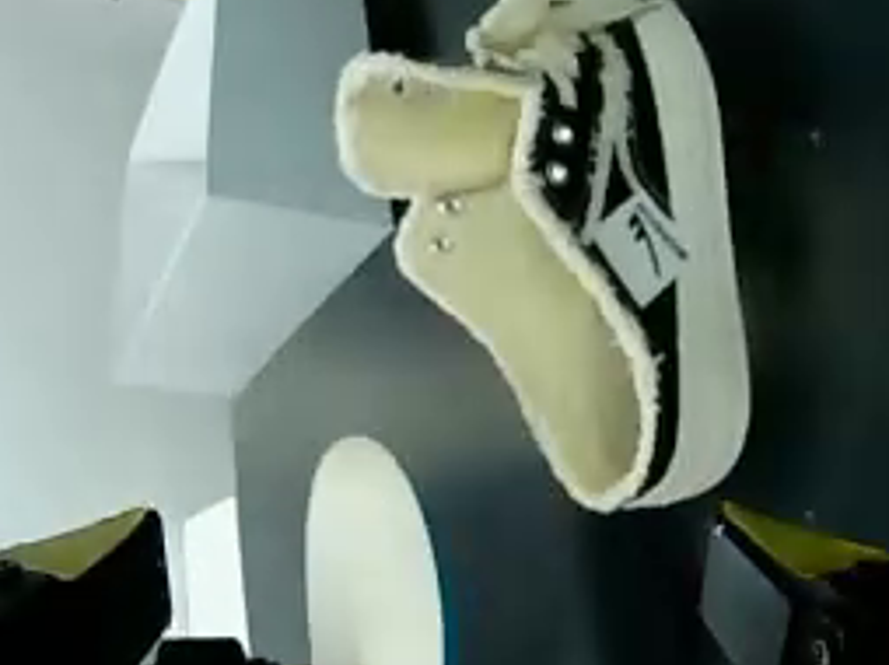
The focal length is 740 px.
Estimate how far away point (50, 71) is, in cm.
174.2
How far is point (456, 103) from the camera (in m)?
0.295
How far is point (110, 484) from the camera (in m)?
1.470
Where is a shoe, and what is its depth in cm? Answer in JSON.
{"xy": [558, 169], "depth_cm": 25.4}
